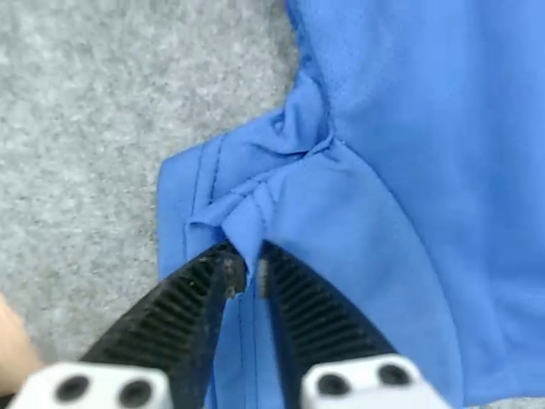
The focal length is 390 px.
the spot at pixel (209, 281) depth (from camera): 4.2in
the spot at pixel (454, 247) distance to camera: 5.1in
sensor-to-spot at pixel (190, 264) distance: 4.4in
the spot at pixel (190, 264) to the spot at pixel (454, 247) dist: 3.4in
